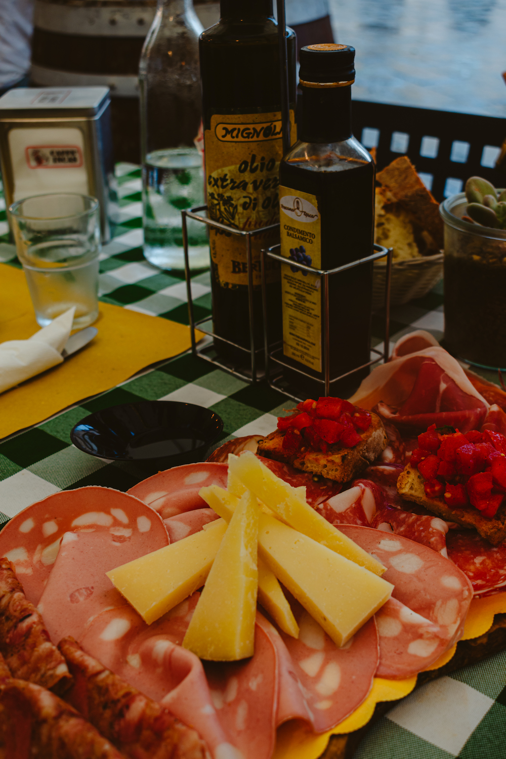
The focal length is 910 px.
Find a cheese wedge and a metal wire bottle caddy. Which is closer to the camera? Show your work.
Cheese wedge: pixel (230, 593), depth ≈ 38.1 cm
Metal wire bottle caddy: pixel (269, 345), depth ≈ 59.7 cm
Compare the depths: 38.1 < 59.7
Closer: cheese wedge
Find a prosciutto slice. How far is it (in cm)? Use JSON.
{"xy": [422, 389], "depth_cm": 52.2}
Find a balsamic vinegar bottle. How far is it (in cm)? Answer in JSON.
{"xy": [328, 226], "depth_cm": 50.7}
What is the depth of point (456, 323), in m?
0.61
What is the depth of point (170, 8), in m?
0.71
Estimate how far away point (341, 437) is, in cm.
47.3
